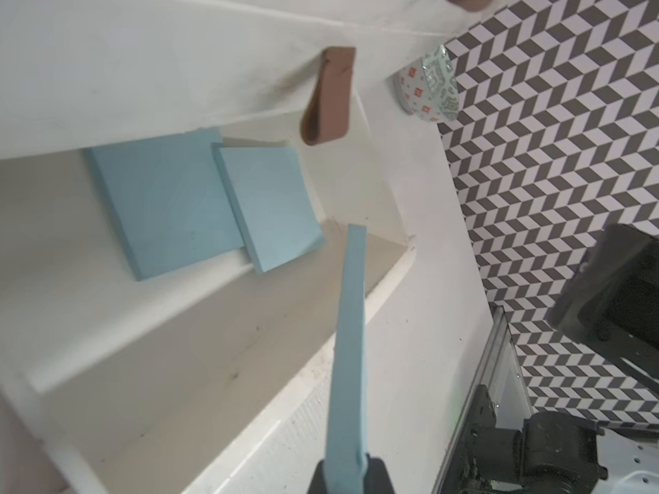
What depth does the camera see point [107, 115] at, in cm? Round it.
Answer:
11 centimetres
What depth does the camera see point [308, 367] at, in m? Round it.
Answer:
0.18 metres
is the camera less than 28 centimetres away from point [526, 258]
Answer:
No
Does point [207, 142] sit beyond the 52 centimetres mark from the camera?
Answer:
No
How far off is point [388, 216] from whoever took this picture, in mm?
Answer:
288 millimetres
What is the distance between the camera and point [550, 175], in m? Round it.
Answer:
0.59 metres
